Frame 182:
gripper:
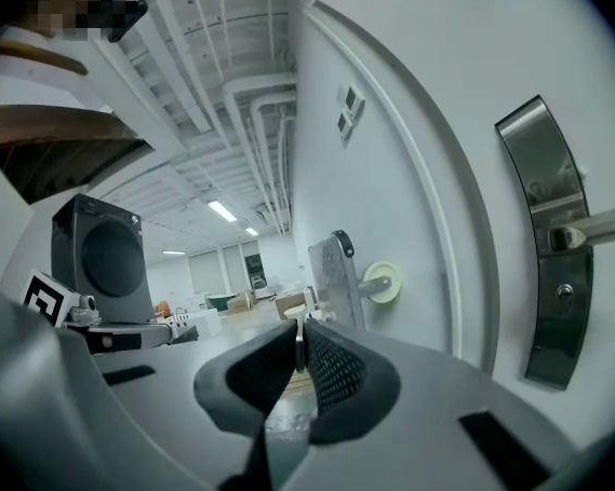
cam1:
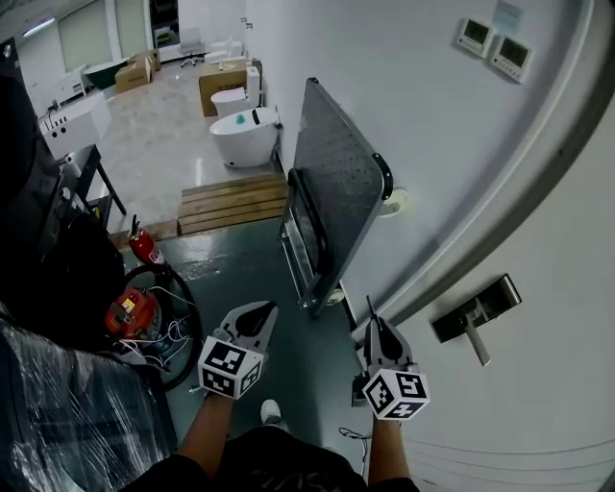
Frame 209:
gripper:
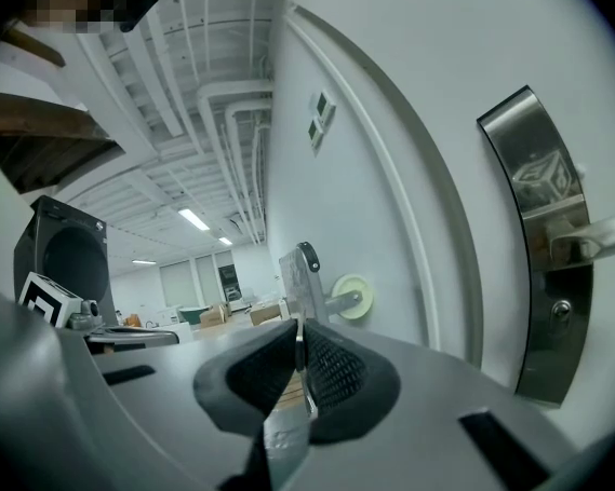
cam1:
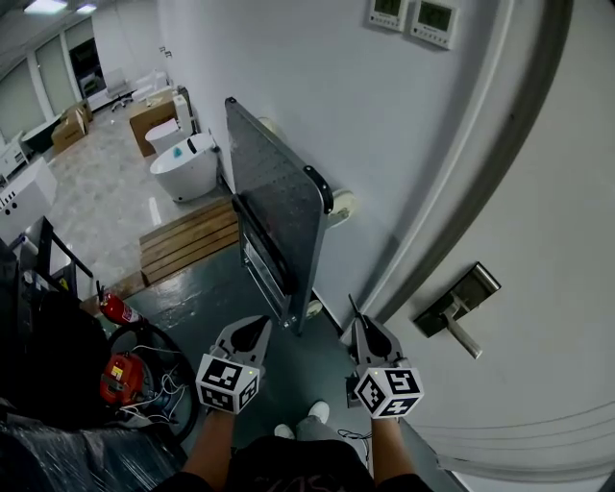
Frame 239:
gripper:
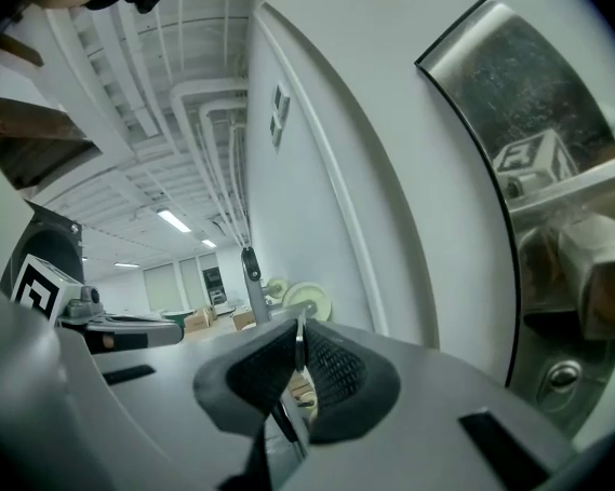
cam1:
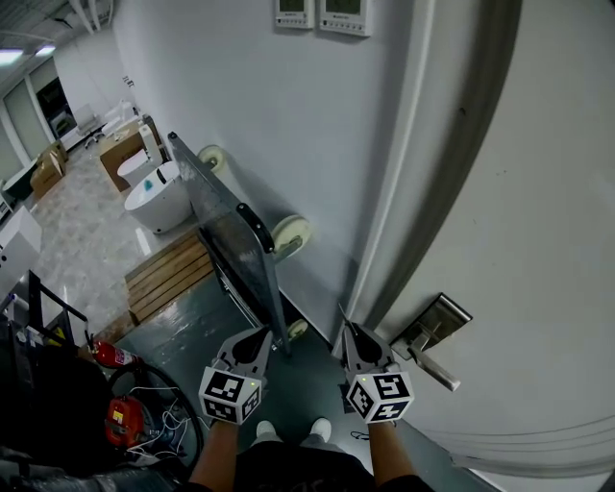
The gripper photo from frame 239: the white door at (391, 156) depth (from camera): 11 centimetres
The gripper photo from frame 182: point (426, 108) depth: 19 centimetres
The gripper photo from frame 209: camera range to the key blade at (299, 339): 10 centimetres
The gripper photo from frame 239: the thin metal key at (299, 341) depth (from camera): 10 centimetres
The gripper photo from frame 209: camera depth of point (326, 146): 48 centimetres
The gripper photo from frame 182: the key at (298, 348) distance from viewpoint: 10 centimetres
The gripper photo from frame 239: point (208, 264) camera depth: 370 centimetres
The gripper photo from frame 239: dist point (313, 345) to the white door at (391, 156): 15 centimetres
